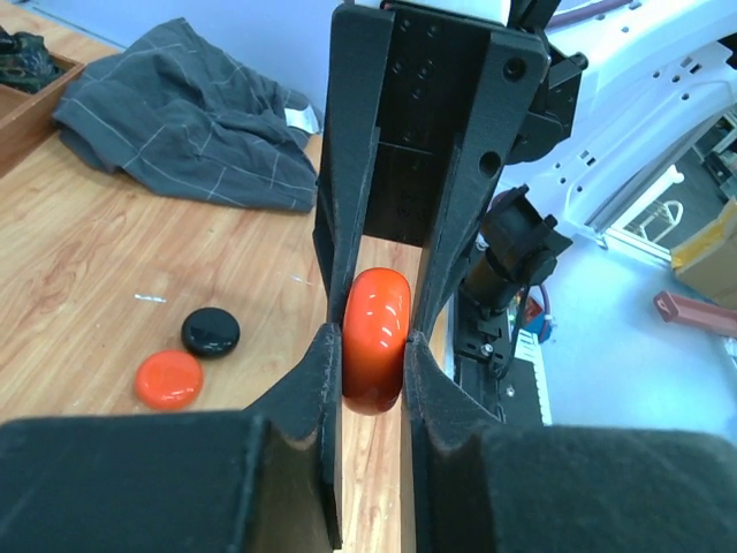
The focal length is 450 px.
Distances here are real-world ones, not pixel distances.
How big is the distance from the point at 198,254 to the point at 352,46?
0.35 metres

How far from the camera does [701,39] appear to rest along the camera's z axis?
314 mm

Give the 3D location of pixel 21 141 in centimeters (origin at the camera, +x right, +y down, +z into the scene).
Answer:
(-34.7, -13.6, 43.4)

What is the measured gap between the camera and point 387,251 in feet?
1.86

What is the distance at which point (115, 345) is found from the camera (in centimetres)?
36.4

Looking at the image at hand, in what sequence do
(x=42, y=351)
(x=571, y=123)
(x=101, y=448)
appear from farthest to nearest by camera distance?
(x=42, y=351) → (x=571, y=123) → (x=101, y=448)

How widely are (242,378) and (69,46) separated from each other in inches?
20.96

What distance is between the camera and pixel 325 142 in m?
0.17

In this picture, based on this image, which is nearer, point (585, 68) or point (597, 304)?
point (585, 68)

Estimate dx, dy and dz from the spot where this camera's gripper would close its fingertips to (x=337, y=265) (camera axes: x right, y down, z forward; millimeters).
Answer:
(-13, -24, 11)

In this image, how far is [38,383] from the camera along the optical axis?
1.066 feet

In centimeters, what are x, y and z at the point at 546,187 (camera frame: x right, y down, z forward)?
(17.0, -9.3, 44.7)

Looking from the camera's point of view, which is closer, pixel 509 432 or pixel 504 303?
pixel 509 432

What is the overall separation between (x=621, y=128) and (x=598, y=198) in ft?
0.22

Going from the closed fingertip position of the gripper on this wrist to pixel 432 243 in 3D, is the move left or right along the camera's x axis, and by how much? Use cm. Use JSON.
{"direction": "right", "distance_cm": 2.2}

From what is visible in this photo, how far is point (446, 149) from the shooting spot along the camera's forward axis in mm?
188

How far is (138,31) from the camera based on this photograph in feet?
2.29

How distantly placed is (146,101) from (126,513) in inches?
22.04

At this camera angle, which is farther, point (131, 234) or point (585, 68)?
point (131, 234)

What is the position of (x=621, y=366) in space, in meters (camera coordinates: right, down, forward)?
(0.327, 0.115, 0.594)

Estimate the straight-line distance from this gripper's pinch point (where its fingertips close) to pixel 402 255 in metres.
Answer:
0.43

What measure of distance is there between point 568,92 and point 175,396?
34.9cm

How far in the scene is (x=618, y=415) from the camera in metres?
0.53

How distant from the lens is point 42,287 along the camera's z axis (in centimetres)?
37.1

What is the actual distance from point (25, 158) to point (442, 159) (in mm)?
465

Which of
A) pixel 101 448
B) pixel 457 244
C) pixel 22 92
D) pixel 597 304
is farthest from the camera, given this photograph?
pixel 597 304

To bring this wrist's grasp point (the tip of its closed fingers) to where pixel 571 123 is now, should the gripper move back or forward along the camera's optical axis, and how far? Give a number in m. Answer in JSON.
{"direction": "forward", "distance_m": 0.153}
